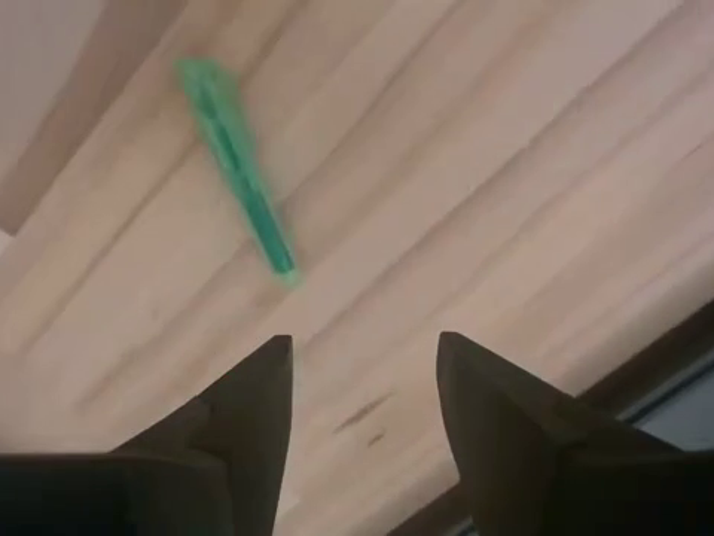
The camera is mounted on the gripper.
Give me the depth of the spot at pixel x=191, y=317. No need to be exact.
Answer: about 20 cm
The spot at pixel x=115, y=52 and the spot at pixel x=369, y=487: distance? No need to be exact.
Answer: about 25 cm
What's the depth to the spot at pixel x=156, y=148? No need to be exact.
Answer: about 17 cm
